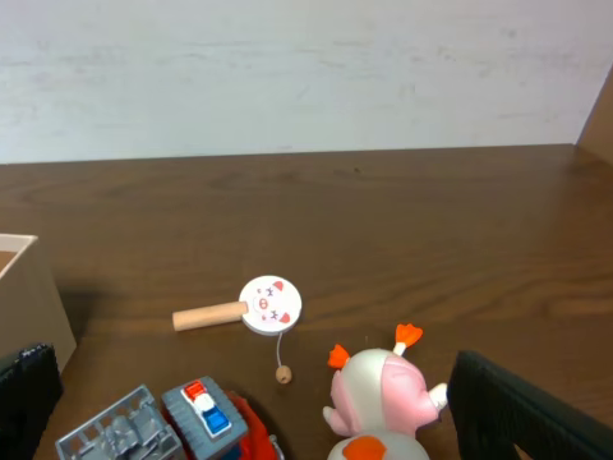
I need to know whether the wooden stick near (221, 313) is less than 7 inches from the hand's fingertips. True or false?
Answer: false
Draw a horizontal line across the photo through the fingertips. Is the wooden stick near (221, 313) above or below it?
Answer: above
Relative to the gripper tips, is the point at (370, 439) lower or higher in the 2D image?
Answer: lower
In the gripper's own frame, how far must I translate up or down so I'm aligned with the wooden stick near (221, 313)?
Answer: down 4.9 inches
